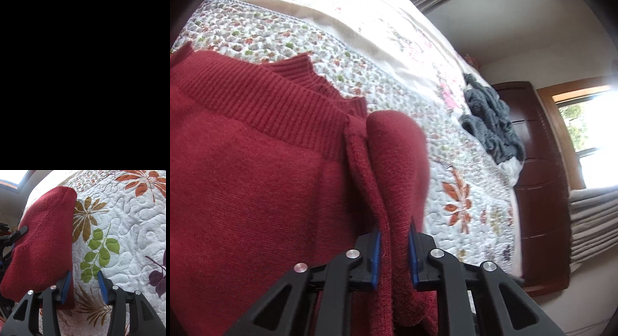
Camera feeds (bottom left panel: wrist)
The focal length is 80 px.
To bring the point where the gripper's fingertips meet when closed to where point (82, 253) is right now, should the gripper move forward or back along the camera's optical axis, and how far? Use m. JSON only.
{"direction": "forward", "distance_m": 0.026}

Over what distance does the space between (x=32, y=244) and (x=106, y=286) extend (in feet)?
0.43

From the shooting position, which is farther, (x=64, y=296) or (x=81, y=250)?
(x=81, y=250)

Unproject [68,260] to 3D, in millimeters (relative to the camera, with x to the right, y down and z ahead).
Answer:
(-25, 13, 134)

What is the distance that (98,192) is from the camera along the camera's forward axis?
151mm

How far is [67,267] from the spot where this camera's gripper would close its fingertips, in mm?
32

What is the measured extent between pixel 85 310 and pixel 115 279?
9.4 centimetres

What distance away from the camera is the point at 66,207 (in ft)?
0.48

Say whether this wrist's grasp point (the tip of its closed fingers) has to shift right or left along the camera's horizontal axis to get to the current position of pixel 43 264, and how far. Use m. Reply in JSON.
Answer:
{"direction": "left", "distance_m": 0.064}

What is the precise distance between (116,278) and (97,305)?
0.07 meters

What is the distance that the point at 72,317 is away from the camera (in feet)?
0.47

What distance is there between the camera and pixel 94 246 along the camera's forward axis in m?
0.14

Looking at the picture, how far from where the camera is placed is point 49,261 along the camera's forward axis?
112mm

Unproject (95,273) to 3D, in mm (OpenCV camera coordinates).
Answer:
(23, 35, 134)

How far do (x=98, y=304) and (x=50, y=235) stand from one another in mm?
149

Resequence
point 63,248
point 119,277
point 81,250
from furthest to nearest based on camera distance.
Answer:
point 81,250 → point 63,248 → point 119,277

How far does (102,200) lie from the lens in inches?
5.60

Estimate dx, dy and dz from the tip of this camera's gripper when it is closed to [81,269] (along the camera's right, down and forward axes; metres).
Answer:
(-0.007, -0.005, 0.023)

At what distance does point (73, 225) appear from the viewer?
0.18 m

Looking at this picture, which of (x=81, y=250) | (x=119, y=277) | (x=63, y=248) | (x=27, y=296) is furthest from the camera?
(x=81, y=250)

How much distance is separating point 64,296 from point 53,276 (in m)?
0.04

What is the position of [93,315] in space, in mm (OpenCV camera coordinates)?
(20, 125, 120)

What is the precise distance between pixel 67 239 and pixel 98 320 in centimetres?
17.0

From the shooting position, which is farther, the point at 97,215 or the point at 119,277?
the point at 97,215

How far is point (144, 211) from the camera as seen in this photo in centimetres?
7.6

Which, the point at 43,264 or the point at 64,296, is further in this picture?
the point at 43,264

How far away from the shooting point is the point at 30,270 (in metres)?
0.10
